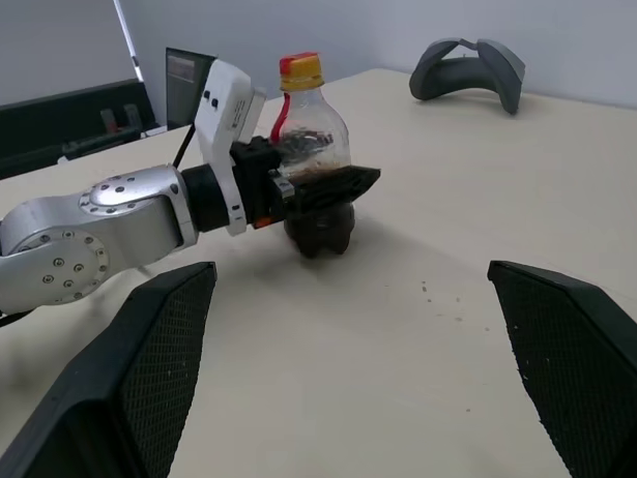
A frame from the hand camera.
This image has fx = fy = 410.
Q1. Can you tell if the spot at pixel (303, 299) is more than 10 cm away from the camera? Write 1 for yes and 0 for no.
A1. 1

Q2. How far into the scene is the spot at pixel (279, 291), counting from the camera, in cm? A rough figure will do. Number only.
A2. 33

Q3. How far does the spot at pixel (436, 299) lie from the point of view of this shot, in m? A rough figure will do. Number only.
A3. 0.30

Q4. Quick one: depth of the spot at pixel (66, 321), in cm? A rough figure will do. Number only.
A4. 32

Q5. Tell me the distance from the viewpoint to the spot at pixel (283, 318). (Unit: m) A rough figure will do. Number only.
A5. 0.30

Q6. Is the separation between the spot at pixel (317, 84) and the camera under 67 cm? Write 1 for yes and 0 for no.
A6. 1

